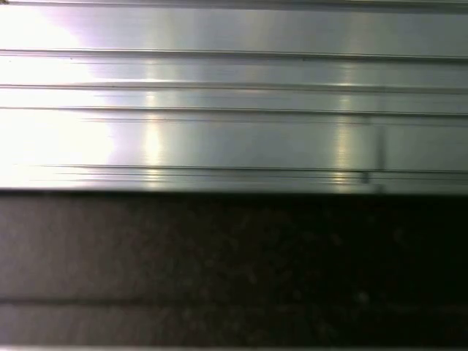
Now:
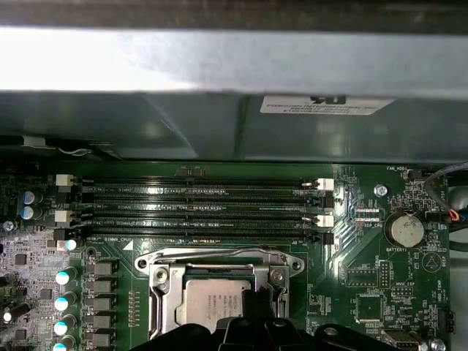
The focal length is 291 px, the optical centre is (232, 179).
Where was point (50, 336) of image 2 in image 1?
out of view
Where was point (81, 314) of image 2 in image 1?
out of view
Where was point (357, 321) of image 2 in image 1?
out of view
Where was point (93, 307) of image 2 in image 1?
out of view
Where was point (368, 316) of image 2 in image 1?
out of view
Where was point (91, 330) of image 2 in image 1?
out of view
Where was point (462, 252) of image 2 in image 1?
out of view
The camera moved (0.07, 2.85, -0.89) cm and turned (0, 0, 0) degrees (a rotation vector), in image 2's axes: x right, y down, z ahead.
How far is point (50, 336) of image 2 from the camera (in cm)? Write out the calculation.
Same point in image 1: out of view, so can't triangulate
Depth ≈ 17.4 cm
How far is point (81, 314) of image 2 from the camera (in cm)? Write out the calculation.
Same point in image 1: out of view, so can't triangulate
Depth ≈ 17.4 cm
